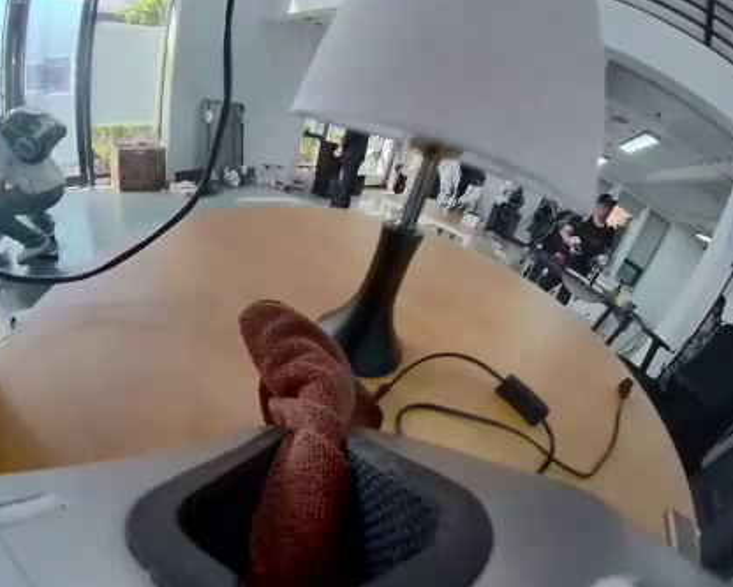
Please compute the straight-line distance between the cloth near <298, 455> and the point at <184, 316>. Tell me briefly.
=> ~8.4 in
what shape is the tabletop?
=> round, with a curved edge
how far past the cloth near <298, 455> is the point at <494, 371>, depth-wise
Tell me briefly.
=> It's 9.0 in farther away.
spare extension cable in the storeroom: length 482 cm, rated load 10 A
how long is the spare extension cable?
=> The spare extension cable is 482 cm long.
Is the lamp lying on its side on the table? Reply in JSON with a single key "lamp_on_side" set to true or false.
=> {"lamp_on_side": false}
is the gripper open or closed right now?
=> The gripper looks closed on the brown cloth.
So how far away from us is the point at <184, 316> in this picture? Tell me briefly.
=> Close to 8.7 in.
